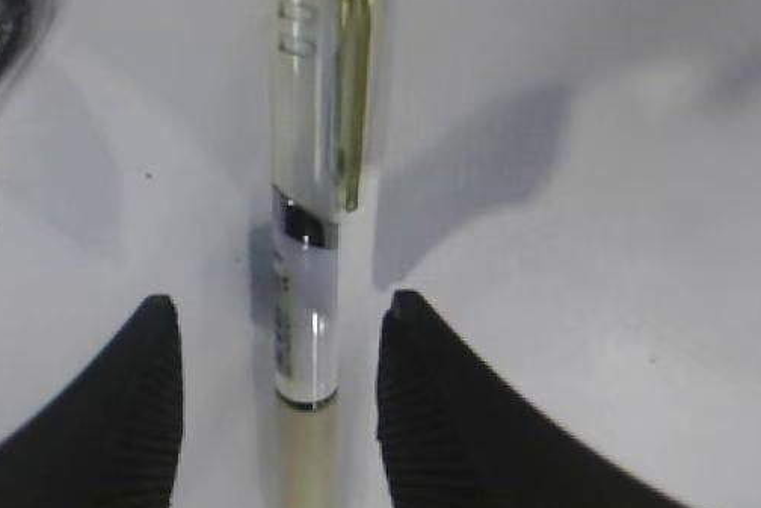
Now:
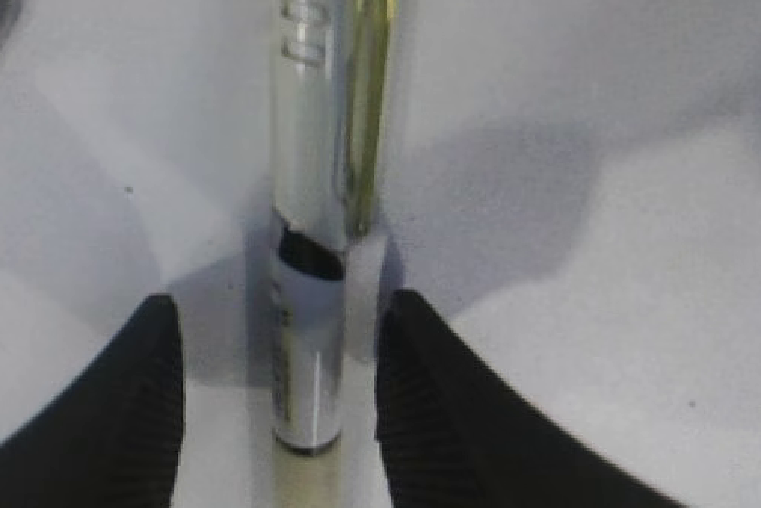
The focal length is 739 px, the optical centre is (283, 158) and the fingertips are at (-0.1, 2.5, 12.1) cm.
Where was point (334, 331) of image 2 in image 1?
[330, 294]
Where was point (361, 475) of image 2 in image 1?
[357, 434]
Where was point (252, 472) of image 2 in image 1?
[259, 432]
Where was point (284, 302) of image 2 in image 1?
[284, 269]
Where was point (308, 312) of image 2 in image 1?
[306, 278]
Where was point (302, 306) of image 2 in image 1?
[301, 272]
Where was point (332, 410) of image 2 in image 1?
[330, 367]
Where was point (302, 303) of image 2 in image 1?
[301, 270]
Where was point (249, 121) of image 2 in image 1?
[253, 111]
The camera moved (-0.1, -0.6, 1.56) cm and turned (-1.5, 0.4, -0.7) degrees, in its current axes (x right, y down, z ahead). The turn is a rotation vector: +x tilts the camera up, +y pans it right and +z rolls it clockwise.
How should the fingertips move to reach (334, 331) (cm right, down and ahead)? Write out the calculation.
Match in image 1: (330, 294)
Lens distortion: small
With the camera's turn undone = (330, 294) rotated by (1.5, -0.4, 0.7) degrees = (323, 275)
Parallax in y = 275 - 331 = -56 px
Pixels from centre = 275 - 158 = 117 px
Depth = (focal length · move down - pixels from centre · move ahead) / parallax = (739 · (-0.6) - 117 · 1.56) / (-56) = (-443.4 - 182.52) / (-56) = -625.92 / (-56) = 11.2 cm
Right of the camera = (x - centre x) · depth / focal length = (334 - 283) · 11.2 / 739 = 0.8 cm
Down from the camera = (y - centre y) · depth / focal length = (331 - 158) · 11.2 / 739 = 2.6 cm
From the fingertips = (right, down, depth) - fingertips = (0.8, 2.6, 11.2) - (-0.1, 2.5, 12.1) = (0.9, 0.1, -0.9) cm
Between the fingers? yes
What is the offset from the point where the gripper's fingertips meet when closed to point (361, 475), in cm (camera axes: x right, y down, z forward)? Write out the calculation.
Match in image 1: (357, 434)
Lens distortion: small
With the camera's turn undone = (357, 434) rotated by (1.5, -0.4, 0.7) degrees = (348, 413)
Parallax in y = 413 - 475 = -62 px
Pixels from centre = 413 - 158 = 255 px
Depth = (focal length · move down - pixels from centre · move ahead) / parallax = (739 · (-0.6) - 255 · 1.56) / (-62) = (-443.4 - 397.8) / (-62) = -841.2 / (-62) = 13.6 cm
Right of the camera = (x - centre x) · depth / focal length = (361 - 283) · 13.6 / 739 = 1.4 cm
Down from the camera = (y - centre y) · depth / focal length = (475 - 158) · 13.6 / 739 = 5.8 cm
From the fingertips = (right, down, depth) - fingertips = (1.4, 5.8, 13.6) - (-0.1, 2.5, 12.1) = (1.5, 3.3, 1.5) cm
Between the fingers? no
